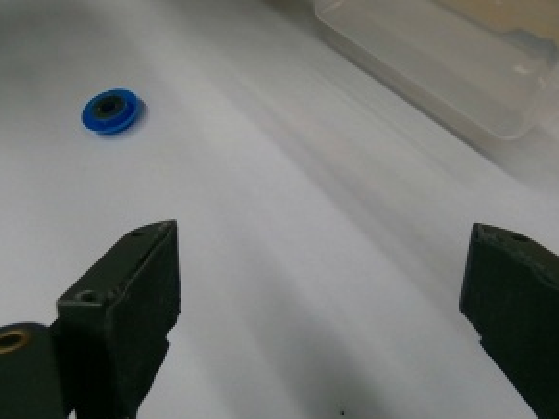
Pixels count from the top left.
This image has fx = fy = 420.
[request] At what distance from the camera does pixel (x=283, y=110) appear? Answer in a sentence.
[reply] The camera is 20.7 centimeters from pixel (x=283, y=110).
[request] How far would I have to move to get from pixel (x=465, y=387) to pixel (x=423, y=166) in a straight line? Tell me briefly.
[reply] ~8.9 centimeters
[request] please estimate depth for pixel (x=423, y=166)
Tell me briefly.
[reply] Roughly 18.0 centimeters.
